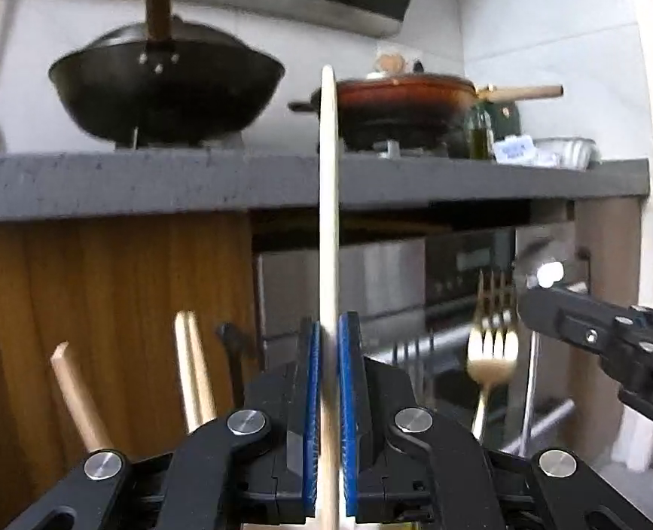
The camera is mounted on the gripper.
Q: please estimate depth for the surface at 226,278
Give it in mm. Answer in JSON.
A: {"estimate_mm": 378}
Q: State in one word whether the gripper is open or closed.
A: Closed
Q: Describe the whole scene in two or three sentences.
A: A black gripper with blue pads holds a long, pale wooden stick upright in a kitchen. Behind it, a dark wok and a reddish-brown pan sit above a grey countertop, with wooden cabinetry and a metallic appliance below. A fork, other utensils and part of another black mechanical device are also visible.
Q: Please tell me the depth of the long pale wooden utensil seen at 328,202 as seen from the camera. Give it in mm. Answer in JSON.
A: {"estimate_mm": 157}
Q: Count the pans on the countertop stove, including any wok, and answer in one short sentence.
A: There are two pans.
